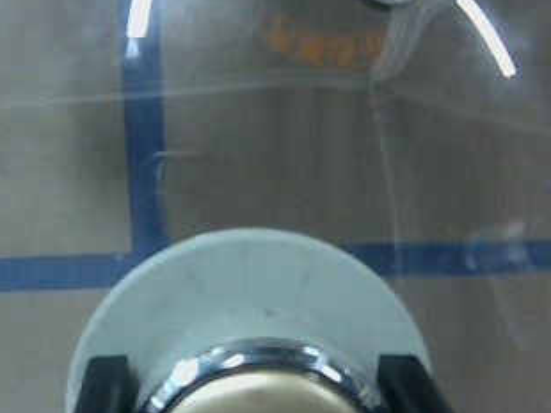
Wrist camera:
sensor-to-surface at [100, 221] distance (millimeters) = 212
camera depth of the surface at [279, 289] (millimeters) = 149
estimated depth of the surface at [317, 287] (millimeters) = 151
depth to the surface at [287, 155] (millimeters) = 214
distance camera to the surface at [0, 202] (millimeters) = 208
